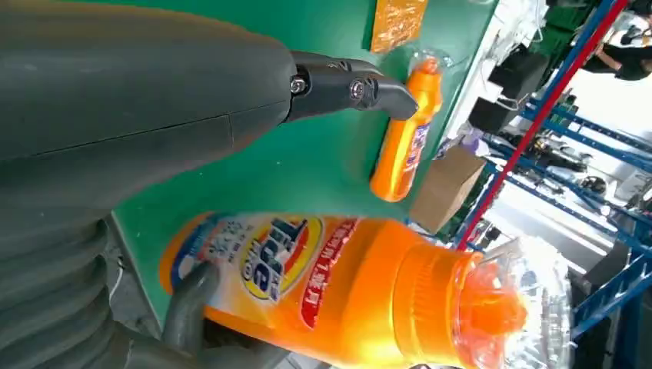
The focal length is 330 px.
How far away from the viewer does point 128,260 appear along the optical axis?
1.093 ft

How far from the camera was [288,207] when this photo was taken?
1.671ft

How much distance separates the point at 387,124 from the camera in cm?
62.8
